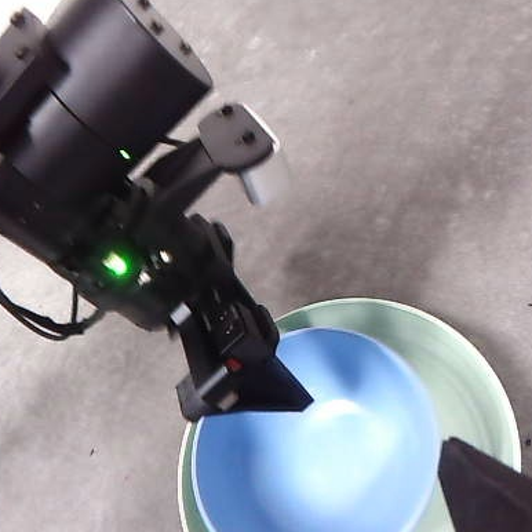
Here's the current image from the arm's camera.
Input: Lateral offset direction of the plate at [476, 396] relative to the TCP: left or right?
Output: Right
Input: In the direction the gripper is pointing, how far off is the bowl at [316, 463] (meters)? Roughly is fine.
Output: 0.21m
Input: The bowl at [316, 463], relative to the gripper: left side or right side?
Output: Right
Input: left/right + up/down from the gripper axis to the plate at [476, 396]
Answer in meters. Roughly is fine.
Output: Right by 0.15m; down by 0.10m
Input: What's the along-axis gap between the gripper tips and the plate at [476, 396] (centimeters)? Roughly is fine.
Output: 20cm
